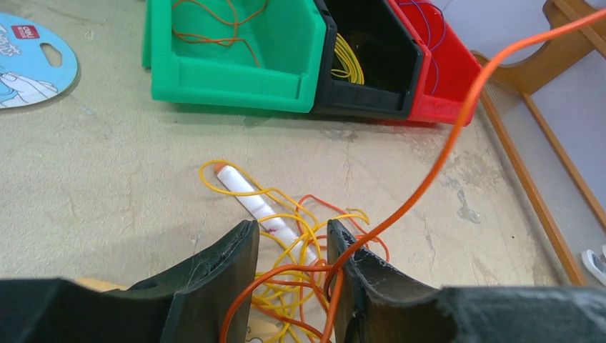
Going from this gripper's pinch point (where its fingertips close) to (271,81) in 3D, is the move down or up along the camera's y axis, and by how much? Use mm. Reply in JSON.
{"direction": "up", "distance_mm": 94}

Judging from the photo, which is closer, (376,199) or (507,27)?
(376,199)

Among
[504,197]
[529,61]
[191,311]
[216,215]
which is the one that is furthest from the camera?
[529,61]

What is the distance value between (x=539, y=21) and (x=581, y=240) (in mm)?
430

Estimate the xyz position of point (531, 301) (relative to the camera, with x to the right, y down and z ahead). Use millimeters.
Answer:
(24, 13, 32)

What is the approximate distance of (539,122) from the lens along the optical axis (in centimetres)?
55.7

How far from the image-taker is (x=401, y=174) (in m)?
0.31

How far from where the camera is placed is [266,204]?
21.2cm

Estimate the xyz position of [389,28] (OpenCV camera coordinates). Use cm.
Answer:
(8.7, -15.5, 32.4)

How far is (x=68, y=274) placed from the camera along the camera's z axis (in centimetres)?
14.6

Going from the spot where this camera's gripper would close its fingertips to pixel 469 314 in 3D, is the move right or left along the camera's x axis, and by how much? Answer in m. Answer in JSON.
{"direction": "right", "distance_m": 0.024}

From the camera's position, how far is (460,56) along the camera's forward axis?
38.3cm

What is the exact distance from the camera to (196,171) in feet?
0.68

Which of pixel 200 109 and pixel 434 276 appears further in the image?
pixel 434 276

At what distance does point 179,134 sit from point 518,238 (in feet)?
1.23

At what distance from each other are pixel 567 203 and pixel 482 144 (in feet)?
0.49

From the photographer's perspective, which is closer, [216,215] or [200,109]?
[216,215]

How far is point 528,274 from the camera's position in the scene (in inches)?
12.75

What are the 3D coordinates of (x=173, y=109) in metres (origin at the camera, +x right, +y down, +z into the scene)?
(-0.099, -0.048, 0.225)

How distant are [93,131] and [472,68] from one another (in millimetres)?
395

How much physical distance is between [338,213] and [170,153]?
13.2 centimetres

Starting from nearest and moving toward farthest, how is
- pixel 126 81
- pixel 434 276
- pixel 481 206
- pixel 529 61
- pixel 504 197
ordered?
1. pixel 126 81
2. pixel 434 276
3. pixel 481 206
4. pixel 504 197
5. pixel 529 61

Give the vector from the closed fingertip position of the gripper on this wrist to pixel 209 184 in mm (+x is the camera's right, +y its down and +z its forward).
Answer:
(-58, -19, 58)

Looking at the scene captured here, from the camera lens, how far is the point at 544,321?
1.21 inches

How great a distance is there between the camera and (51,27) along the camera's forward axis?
0.21m

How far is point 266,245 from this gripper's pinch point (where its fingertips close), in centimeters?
6.0

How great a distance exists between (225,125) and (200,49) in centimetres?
8.0
